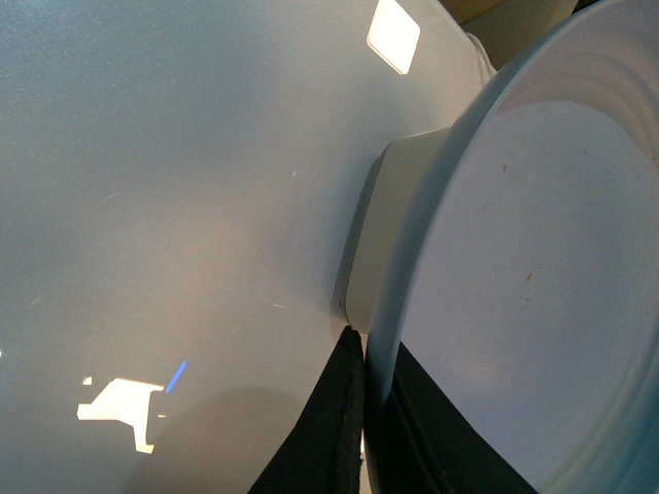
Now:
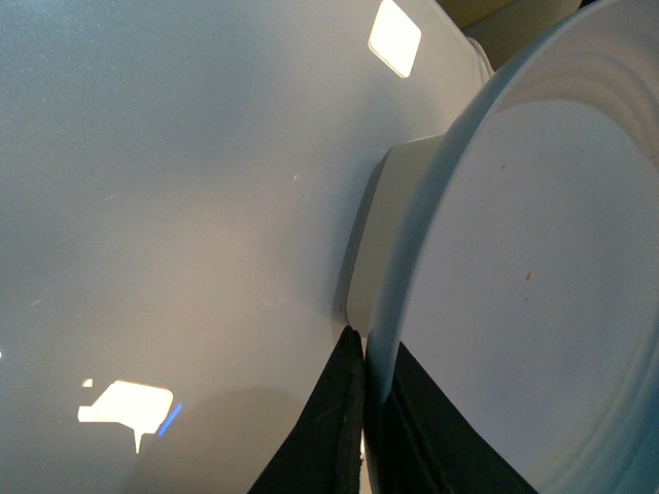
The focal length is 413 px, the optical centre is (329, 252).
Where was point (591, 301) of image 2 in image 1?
[593, 296]
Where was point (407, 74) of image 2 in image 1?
[406, 71]
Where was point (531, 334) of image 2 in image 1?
[534, 330]
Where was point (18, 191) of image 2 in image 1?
[14, 188]
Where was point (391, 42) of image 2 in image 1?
[390, 39]
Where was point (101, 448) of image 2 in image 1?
[100, 446]
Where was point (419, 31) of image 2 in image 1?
[418, 27]
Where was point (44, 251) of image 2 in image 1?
[42, 248]
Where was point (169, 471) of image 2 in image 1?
[169, 469]
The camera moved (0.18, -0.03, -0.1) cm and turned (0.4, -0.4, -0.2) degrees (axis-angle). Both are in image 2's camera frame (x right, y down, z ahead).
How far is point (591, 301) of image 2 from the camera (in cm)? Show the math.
In image 1: (593, 296)
Lens distortion: small
Without the rotation = (593, 296) rotated by (-0.4, 0.4, 0.2) degrees = (597, 300)
Shift in x = 597 − 591 = 6 px, too small to triangulate
Depth by eye ≈ 16.5 cm
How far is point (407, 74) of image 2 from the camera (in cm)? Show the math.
In image 1: (406, 71)
Lens distortion: small
Without the rotation = (406, 71) rotated by (-0.4, 0.4, 0.2) degrees = (409, 74)
Shift in x = 409 − 407 = 2 px, too small to triangulate
Depth by eye ≈ 52.2 cm
